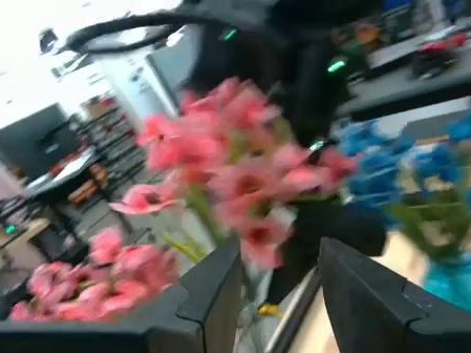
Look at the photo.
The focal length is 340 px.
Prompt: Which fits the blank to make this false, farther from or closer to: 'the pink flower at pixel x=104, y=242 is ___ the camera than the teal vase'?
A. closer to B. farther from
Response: B

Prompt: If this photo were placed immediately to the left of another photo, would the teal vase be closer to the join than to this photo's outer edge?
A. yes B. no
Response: A

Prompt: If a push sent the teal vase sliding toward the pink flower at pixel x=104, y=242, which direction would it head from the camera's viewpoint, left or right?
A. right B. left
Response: B

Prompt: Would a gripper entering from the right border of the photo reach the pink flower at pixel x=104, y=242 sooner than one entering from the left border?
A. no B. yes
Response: A

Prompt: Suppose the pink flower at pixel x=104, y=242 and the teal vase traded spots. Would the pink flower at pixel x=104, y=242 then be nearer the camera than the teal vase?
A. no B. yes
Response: A

